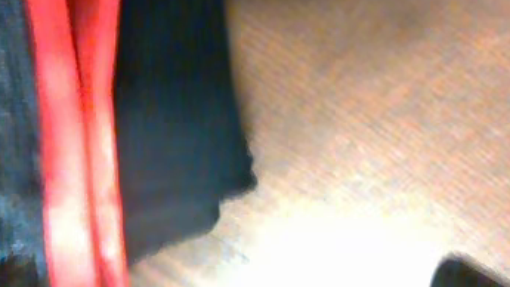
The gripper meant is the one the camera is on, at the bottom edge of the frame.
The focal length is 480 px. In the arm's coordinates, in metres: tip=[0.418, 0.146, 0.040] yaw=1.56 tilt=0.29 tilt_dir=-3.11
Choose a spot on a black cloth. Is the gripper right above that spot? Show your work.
Black cloth: at (179, 133)
Spot straight below the gripper: (239, 195)
Error right in the picture ≈ -0.017 m
Error up in the picture ≈ 0.021 m
Picture right, in the arm's axes = (cos(yaw), sin(yaw)) = (cos(1.56), sin(1.56)) = (0.011, 1.000)
Picture up, in the arm's axes = (-sin(yaw), cos(yaw)) = (-1.000, 0.011)
Move = error right * picture right + error up * picture up = -0.017 * (0.011, 1.000) + 0.021 * (-1.000, 0.011) = (-0.021, -0.017) m
Goal = tip + move = (0.418, 0.146) + (-0.021, -0.017) = (0.397, 0.129) m
Distance to move = sqrt((-0.021)^2 + (-0.017)^2) = 0.027 m
Lined up (within 0.02 m)? 0.027 >= 0.02, so no
